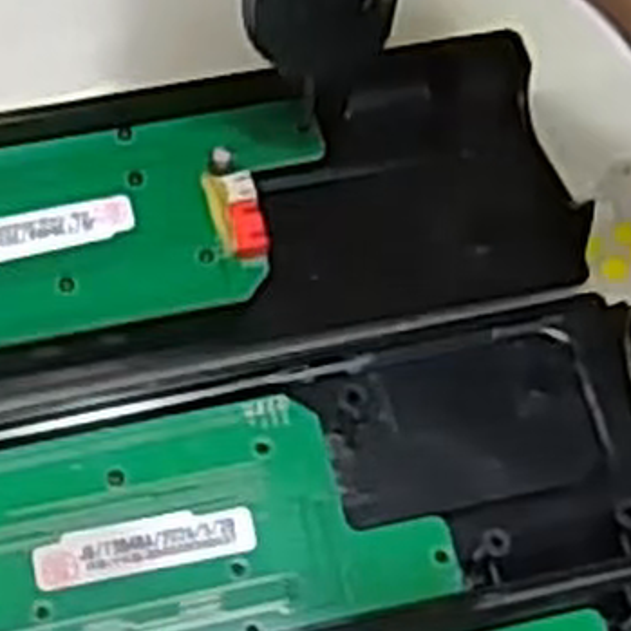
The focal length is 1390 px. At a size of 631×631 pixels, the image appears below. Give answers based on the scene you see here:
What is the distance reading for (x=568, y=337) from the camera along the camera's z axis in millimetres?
342

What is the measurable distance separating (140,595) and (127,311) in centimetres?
6.8

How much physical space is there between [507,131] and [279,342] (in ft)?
0.269

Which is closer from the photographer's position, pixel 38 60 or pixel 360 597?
pixel 360 597

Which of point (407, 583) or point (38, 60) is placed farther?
point (38, 60)

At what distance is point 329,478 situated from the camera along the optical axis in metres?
0.315

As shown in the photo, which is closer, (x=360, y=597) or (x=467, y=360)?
(x=360, y=597)

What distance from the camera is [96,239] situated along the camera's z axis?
1.095 feet

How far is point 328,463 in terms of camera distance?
0.316 metres

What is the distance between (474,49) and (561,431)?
10.0 cm

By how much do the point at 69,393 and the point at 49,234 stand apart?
39 mm

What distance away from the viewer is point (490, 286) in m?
0.347

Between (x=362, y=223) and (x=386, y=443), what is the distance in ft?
0.187

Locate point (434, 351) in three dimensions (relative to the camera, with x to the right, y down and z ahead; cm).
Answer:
(2.8, 0.9, 33.9)

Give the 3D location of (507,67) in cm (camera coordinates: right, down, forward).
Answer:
(4.8, -6.2, 36.1)

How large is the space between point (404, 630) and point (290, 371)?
0.067m

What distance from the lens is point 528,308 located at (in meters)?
0.345

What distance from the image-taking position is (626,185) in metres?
0.365

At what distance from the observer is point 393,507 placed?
1.055 ft

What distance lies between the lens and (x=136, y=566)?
30.2 cm

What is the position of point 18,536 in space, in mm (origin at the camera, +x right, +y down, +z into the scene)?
(-66, 49, 302)
